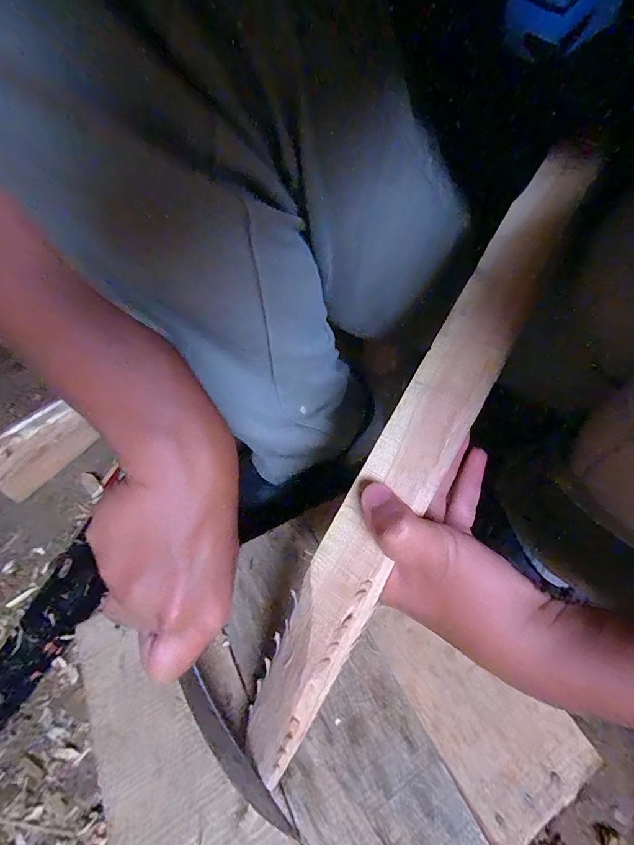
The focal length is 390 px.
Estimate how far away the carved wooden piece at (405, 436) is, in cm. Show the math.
Edge pixels: (576, 148), (251, 756)
Real size ≈ 37.3 cm
Size in the image = √((576 - 251)² + (756 - 148)²) = 689 px
Distance from the camera = focal length · real size / size in the image = 390 · 37.3 / 689 = 21.1 cm
